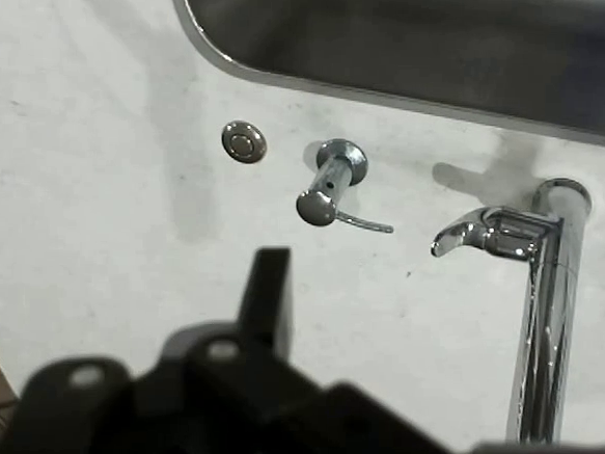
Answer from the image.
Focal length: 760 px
- Of pixel 22,370 and pixel 385,420, which sits deeper in the scene? Tell me briefly.
- Between pixel 22,370 and pixel 385,420, the greater distance from the camera belongs to pixel 22,370.
- Compute the depth of pixel 108,123 in camera coordinates. Tell me briefly.
- The z-distance from the camera to pixel 108,123 is 80.5 cm.
- How far does pixel 22,370 sit from pixel 385,420? Tell me briefly.
- The distance separating pixel 385,420 and pixel 22,370 is roughly 113.9 cm.
- distance camera pixel 336,108
Tell me briefly.
- Looking through the camera, pixel 336,108 is about 69.7 cm away.
